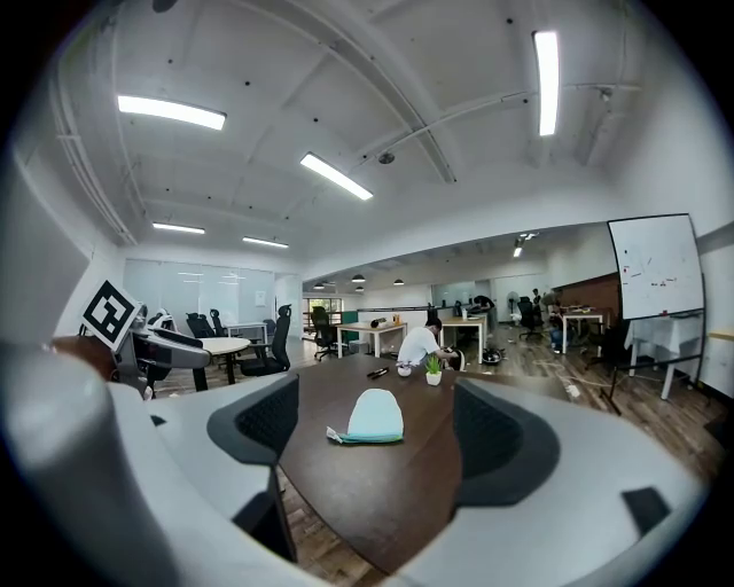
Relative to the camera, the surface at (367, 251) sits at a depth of 399 centimetres.
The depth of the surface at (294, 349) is 435 centimetres.
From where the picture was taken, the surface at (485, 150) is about 197 centimetres away.
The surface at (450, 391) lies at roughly 58 centimetres from the camera.
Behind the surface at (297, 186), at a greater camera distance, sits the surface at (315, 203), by 65 centimetres.
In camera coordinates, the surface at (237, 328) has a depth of 373 centimetres.
